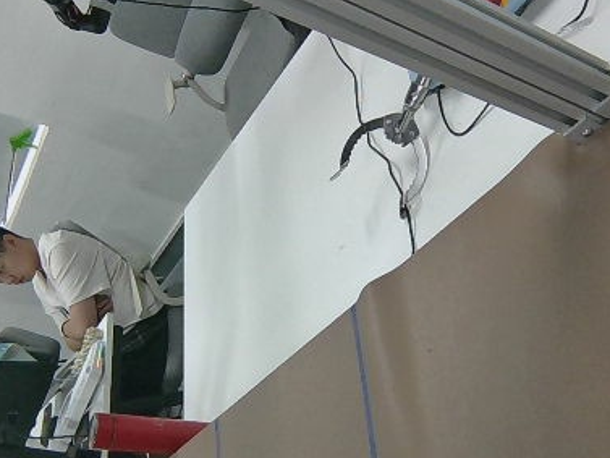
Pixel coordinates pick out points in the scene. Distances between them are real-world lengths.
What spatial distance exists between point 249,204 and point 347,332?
667 millimetres

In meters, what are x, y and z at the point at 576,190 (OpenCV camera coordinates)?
(0.232, -0.033, 0.627)

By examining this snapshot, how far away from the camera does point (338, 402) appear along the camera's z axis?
0.884 meters

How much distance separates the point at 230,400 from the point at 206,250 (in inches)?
15.72

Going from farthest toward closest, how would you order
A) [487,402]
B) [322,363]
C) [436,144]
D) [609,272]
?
[436,144] > [322,363] > [487,402] > [609,272]

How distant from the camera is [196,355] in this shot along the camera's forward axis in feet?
5.220

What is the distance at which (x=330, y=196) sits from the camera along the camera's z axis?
4.038 feet

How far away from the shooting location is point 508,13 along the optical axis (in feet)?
1.768

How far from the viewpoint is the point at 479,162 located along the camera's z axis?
3.000 ft

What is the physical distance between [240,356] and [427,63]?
95.7 cm

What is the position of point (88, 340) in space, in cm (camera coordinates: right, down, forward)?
(-66.7, 34.7, 235.2)

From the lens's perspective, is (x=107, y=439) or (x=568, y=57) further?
(x=107, y=439)

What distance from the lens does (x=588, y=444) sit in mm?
560

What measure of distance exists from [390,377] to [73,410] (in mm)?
1710

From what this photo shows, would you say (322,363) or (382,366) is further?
(322,363)

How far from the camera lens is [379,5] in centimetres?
49.6

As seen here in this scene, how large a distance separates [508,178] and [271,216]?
29.97 inches

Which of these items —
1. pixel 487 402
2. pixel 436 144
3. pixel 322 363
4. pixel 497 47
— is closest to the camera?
pixel 497 47

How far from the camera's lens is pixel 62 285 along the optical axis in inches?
103.01

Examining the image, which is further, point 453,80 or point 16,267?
point 16,267

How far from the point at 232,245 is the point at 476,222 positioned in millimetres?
880

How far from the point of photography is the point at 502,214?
2.306 feet

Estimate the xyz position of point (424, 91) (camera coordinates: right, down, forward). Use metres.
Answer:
(0.158, -0.181, 0.984)
